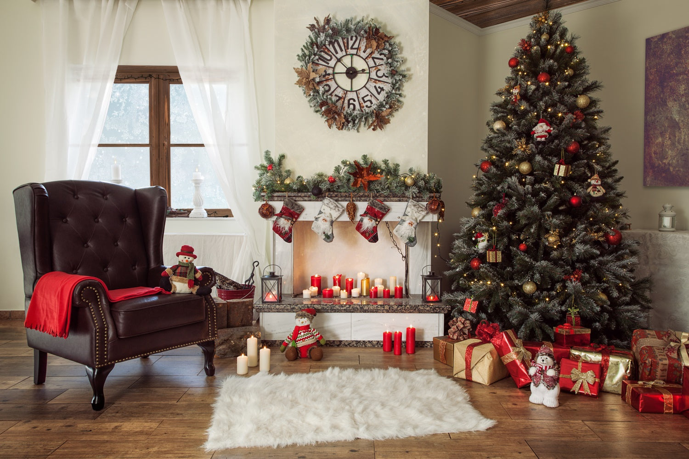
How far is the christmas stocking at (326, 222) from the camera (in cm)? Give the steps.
Edge pixels: (334, 200), (320, 237)
Real size ≈ 29.8 cm
Size in pixels = √((334 - 320)² + (237 - 200)²) = 40 px
Focal length ≈ 480 px
Distance from the camera = focal length · real size / size in pixels = 480 · 29.8 / 40 = 357.6 cm
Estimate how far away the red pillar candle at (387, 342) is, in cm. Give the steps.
Edge pixels: (387, 331), (387, 352)
Real size ≈ 14.9 cm
Size in pixels = 352 - 331 = 21 px
Distance from the camera = focal length · real size / size in pixels = 480 · 14.9 / 21 = 340.6 cm
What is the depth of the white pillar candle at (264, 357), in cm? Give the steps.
Edge pixels: (265, 346), (264, 372)
Real size ≈ 16.3 cm
Size in pixels = √((265 - 264)² + (372 - 346)²) = 26 px
Distance from the camera = focal length · real size / size in pixels = 480 · 16.3 / 26 = 300.9 cm
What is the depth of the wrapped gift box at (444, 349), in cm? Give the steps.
Edge pixels: (448, 335), (448, 365)
Real size ≈ 19.6 cm
Size in pixels = 365 - 335 = 30 px
Distance from the camera = focal length · real size / size in pixels = 480 · 19.6 / 30 = 313.6 cm
